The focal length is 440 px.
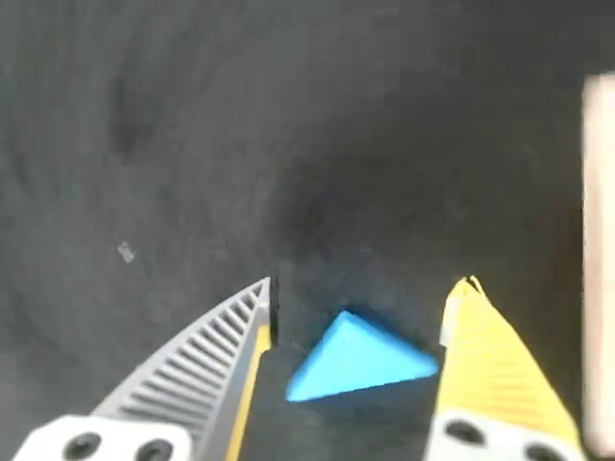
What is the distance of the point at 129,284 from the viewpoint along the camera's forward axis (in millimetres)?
134

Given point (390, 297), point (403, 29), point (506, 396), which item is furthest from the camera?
point (390, 297)

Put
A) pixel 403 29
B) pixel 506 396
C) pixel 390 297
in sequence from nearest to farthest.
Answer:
pixel 506 396, pixel 403 29, pixel 390 297

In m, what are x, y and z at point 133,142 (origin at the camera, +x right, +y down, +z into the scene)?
(-0.045, -0.023, 0.121)

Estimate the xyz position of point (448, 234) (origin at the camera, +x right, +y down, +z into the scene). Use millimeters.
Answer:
(44, 3, 126)

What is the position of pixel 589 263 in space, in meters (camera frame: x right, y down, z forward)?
(0.085, 0.011, 0.127)

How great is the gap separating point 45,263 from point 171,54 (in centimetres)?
7.3

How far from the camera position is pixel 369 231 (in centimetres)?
12.7

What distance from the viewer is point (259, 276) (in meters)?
0.132

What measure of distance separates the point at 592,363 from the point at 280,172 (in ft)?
0.362

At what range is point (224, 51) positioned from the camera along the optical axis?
0.114m

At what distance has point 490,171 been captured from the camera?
0.397ft

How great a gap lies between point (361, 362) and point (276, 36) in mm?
93

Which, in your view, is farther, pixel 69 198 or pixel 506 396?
pixel 69 198

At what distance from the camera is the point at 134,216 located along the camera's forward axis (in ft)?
0.418

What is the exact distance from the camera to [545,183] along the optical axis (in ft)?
0.399

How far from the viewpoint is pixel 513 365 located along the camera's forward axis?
0.092m

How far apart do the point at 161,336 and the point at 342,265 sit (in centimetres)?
6.1

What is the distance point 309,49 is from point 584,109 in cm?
7.4

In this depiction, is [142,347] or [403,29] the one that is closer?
[403,29]

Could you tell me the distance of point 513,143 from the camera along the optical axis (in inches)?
4.67

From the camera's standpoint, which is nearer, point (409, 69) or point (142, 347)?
point (409, 69)

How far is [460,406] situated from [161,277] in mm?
89
